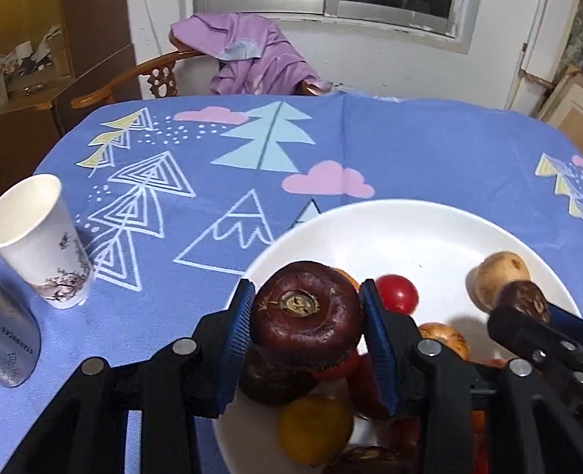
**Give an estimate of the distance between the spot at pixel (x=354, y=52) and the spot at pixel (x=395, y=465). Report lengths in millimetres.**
about 1256 mm

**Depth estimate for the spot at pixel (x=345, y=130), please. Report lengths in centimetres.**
about 34.6 cm

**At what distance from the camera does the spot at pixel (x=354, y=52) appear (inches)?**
about 41.1 in

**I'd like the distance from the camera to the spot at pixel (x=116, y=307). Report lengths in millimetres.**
about 201 mm

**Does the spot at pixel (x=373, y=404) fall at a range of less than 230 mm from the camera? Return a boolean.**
true

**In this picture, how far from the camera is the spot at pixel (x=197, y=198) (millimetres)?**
about 274 mm

